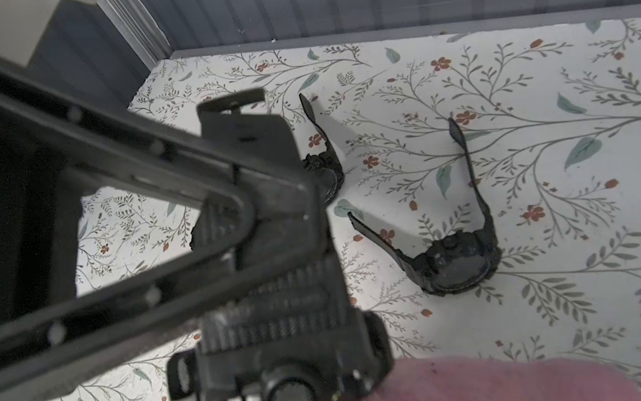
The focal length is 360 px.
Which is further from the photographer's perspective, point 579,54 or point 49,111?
point 579,54

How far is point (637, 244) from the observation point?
273 mm

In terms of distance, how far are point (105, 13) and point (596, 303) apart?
2.487ft

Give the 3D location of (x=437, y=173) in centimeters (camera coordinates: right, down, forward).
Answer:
(10.1, -2.1, 34.7)

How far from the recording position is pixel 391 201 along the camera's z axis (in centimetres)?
34.6

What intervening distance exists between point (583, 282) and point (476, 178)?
10.4 centimetres

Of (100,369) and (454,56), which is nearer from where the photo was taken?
(100,369)

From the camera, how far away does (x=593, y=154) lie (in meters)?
0.315

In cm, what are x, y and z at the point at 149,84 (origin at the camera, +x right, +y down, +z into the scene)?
(-31.1, -19.4, 62.4)

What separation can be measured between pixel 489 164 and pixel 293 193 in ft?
0.999

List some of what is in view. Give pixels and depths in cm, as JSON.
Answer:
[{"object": "black rubber wristwatch", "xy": [458, 264], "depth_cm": 25.8}]

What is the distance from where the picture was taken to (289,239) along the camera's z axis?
2.66 inches

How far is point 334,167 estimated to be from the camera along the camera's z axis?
0.347 m

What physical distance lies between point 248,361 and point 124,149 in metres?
0.045

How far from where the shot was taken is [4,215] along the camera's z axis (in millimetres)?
59

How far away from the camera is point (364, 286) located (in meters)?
0.310

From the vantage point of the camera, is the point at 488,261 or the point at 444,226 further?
the point at 444,226

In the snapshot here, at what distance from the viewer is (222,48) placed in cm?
60.4
